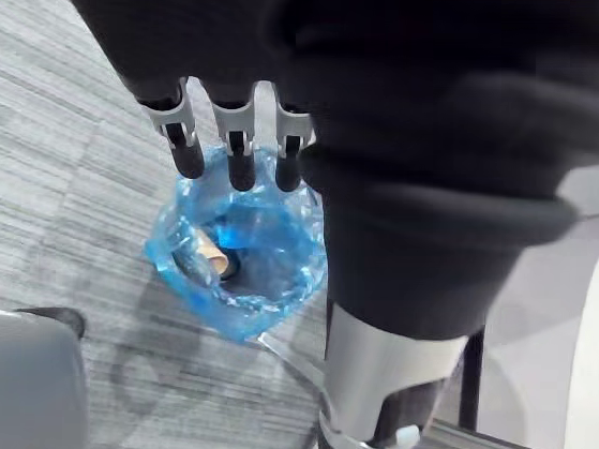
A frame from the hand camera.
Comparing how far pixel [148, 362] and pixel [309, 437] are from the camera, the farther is pixel [309, 437].
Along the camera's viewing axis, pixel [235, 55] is seven centimetres out.
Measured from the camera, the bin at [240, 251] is fifty-eight centimetres away.
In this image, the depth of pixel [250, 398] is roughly fifty-nine centimetres.
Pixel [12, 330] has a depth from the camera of nineteen centimetres.
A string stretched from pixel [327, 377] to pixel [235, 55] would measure eight centimetres.
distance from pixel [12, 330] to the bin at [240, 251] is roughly forty centimetres
